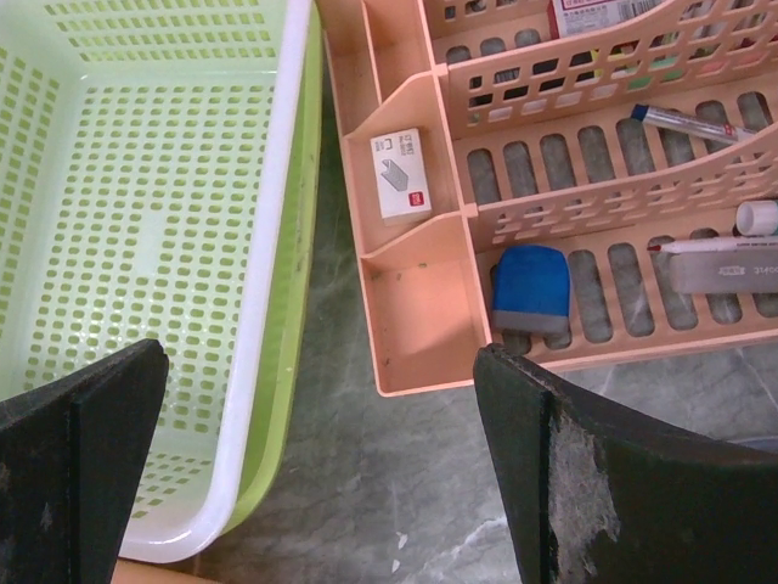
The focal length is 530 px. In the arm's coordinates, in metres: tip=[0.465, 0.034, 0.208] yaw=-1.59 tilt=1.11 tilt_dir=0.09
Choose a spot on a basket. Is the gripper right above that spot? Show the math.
Basket: pixel (66, 234)
Where the gripper would land: (395, 386)
Gap right in the image ≈ -0.249 m
Gap up in the image ≈ 0.116 m
Image right, in the arm's axes = (cos(yaw), sin(yaw)) = (cos(-1.59), sin(-1.59)) = (-0.019, -1.000)
Image up, in the arm's axes = (-sin(yaw), cos(yaw)) = (1.000, -0.019)
Move = gap right × image right + gap up × image up = -0.249 × (-0.019, -1.000) + 0.116 × (1.000, -0.019) = (0.121, 0.247) m
New position = tip + move = (0.465, 0.034) + (0.121, 0.247) = (0.586, 0.281) m
Distance to move = √(0.121² + 0.247²) = 0.275 m
Lined up (within 0.02 m)? 0.275 ≥ 0.02, so no
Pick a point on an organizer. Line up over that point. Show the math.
Organizer: pixel (553, 175)
Where the gripper would land: (395, 386)
Gap right in the image ≈ 0.106 m
Gap up in the image ≈ 0.135 m
Image right, in the arm's axes = (cos(yaw), sin(yaw)) = (cos(-1.59), sin(-1.59)) = (-0.019, -1.000)
Image up, in the arm's axes = (-sin(yaw), cos(yaw)) = (1.000, -0.019)
Move = gap right × image right + gap up × image up = 0.106 × (-0.019, -1.000) + 0.135 × (1.000, -0.019) = (0.133, -0.109) m
New position = tip + move = (0.465, 0.034) + (0.133, -0.109) = (0.598, -0.075) m
Distance to move = √(0.133² + (-0.109)²) = 0.172 m
Lined up before moving (within 0.02 m)? 0.172 ≥ 0.02, so no
